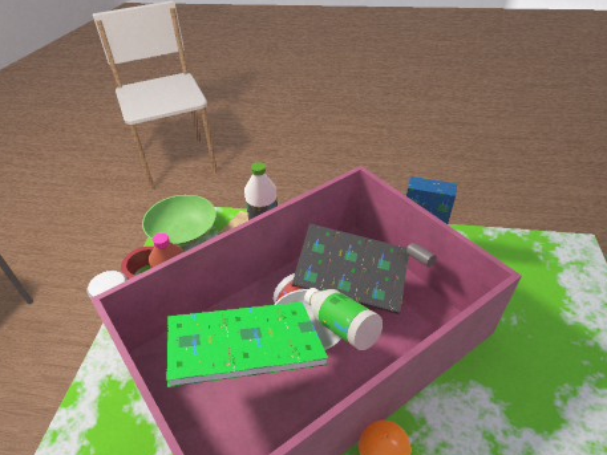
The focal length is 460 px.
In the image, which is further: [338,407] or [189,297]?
[189,297]

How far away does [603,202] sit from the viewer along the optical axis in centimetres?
251.8

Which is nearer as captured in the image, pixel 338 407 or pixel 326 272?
pixel 338 407

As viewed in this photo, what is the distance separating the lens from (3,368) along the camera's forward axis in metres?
1.832

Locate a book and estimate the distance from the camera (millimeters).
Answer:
(353, 267), 886 millimeters

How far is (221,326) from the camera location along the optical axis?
721mm

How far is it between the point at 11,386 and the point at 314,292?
1.623 m

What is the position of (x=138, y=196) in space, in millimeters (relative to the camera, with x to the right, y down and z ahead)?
(-948, -174, 2628)

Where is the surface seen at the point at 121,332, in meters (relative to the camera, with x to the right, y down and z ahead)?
(-0.333, 0.192, 0.823)

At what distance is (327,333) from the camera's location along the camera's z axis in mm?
787

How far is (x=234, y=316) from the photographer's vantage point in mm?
750

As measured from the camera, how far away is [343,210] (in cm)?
104.2

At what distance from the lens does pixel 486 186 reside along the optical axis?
263.7 cm

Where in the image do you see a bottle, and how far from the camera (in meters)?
[346,317], 0.702 meters

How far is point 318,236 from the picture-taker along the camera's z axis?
91.7cm

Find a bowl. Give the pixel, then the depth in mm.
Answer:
(179, 219), 1139 mm

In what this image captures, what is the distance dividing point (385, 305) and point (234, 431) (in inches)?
13.64

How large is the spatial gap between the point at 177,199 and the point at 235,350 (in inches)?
22.91

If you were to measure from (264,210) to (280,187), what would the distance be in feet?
5.499

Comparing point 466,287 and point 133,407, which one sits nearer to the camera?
point 133,407
